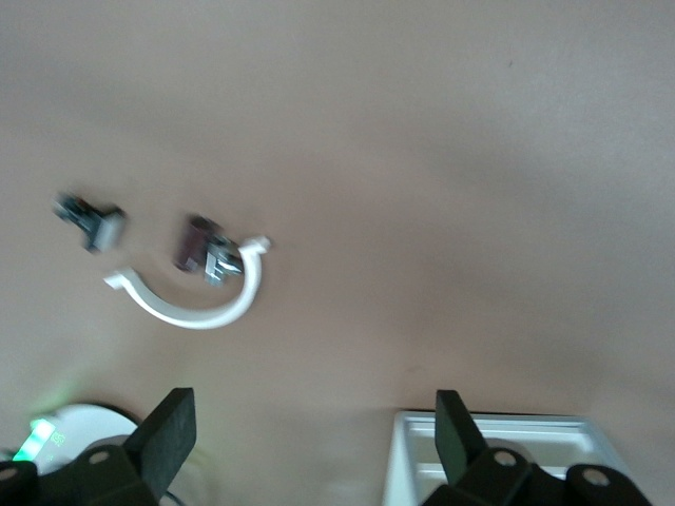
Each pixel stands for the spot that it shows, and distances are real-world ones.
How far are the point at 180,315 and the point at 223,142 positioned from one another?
0.741 feet

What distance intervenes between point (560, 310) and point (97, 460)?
53.0 centimetres

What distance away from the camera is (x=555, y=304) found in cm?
50.7

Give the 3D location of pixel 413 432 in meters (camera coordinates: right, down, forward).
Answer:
(0.103, 0.247, 0.573)

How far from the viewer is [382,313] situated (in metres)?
0.517

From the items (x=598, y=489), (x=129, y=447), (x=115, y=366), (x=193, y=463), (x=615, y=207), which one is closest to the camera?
(x=598, y=489)

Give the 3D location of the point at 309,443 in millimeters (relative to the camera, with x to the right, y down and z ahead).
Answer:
(-49, 290, 634)

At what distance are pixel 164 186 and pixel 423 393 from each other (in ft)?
1.428

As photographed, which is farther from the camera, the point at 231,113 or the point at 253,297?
the point at 253,297

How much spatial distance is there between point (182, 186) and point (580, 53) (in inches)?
16.36

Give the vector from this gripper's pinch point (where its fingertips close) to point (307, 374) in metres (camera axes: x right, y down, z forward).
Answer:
(-0.036, 0.101, 0.403)

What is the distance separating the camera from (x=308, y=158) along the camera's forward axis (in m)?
0.427

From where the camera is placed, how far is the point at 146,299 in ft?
1.627

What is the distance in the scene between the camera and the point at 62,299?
20.33 inches

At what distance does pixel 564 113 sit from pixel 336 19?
0.784 feet

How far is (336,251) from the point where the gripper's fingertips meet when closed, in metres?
0.321

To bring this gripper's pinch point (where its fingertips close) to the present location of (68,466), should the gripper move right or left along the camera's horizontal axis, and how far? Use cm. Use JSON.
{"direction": "left", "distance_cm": 6.0}

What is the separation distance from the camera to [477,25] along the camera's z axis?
368 millimetres

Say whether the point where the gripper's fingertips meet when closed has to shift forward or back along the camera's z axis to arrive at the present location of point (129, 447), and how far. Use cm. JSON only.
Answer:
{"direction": "back", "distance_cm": 4.9}

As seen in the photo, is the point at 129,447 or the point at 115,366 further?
the point at 115,366

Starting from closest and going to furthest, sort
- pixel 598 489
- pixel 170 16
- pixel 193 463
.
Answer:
pixel 598 489, pixel 170 16, pixel 193 463

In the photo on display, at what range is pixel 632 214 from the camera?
0.449 meters

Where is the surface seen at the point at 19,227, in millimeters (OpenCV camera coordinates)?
(-373, -35, 470)

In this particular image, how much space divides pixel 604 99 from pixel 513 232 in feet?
0.510

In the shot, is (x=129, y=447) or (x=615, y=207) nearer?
(x=129, y=447)

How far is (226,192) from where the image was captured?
44.6 centimetres

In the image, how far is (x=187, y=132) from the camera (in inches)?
16.40
